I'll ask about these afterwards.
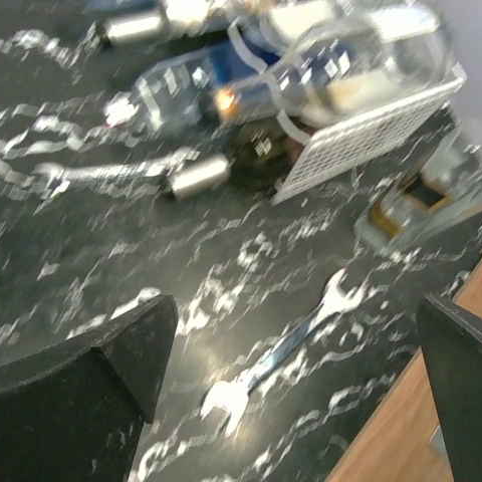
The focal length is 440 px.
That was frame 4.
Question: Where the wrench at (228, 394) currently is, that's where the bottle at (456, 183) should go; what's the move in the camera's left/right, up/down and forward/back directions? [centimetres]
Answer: left 21.1 cm; down 20.5 cm; forward 5.4 cm

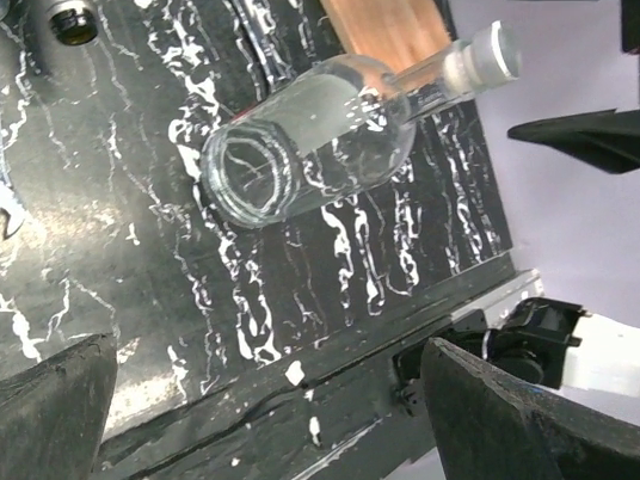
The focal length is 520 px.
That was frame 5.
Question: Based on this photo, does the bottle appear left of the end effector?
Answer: no

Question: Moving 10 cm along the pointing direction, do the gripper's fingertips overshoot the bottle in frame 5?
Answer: no

